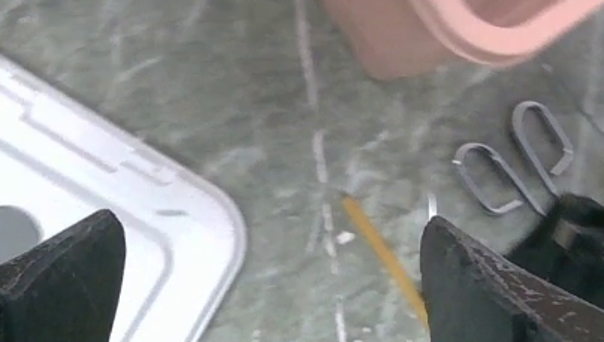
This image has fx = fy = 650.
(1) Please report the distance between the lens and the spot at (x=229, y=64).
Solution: 0.371 metres
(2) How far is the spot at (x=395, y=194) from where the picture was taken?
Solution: 0.384 metres
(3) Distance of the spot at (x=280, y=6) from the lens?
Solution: 0.382 metres
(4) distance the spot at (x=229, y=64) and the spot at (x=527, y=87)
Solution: 0.192 metres
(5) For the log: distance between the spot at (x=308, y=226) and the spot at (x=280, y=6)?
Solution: 0.131 metres
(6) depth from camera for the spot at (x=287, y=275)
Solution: 0.363 metres
